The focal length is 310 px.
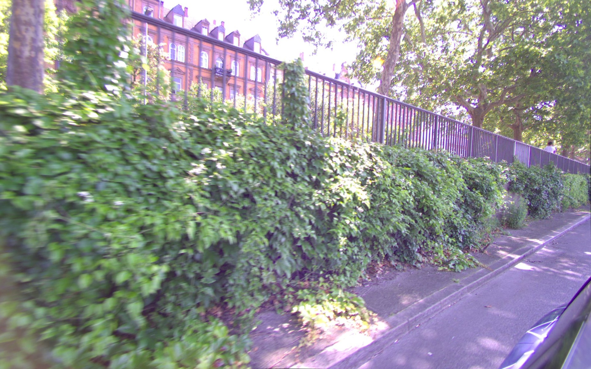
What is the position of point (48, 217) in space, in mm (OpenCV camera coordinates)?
(-1263, 183, 1589)

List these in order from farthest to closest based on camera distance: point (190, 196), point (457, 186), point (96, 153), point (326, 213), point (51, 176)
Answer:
point (457, 186)
point (326, 213)
point (190, 196)
point (96, 153)
point (51, 176)

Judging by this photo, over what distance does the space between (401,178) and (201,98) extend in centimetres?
300

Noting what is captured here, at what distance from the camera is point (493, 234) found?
725 centimetres

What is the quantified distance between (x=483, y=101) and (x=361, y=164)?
14.4 m

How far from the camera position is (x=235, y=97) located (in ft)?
10.7

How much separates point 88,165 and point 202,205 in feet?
2.95

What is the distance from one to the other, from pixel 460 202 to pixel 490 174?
6.04 feet

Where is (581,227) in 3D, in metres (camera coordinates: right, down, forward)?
(9.52, 1.47, 10.03)

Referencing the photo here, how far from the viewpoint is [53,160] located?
1675 millimetres

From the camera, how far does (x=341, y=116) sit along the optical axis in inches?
172

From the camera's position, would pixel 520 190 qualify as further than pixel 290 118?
Yes

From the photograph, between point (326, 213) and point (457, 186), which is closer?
point (326, 213)

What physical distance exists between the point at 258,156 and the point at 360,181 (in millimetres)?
1799

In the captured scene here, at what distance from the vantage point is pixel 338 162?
3932 millimetres

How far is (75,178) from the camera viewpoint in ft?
5.48

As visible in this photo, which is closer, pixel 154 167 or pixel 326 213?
pixel 154 167

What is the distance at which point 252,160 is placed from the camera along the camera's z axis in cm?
278

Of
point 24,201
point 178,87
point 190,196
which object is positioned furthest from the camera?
point 178,87

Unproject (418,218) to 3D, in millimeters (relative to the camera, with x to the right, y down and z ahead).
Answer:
(1938, 550, 4655)

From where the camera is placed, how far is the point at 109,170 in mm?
1776

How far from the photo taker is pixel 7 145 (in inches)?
65.3

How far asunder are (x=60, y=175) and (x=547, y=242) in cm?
908
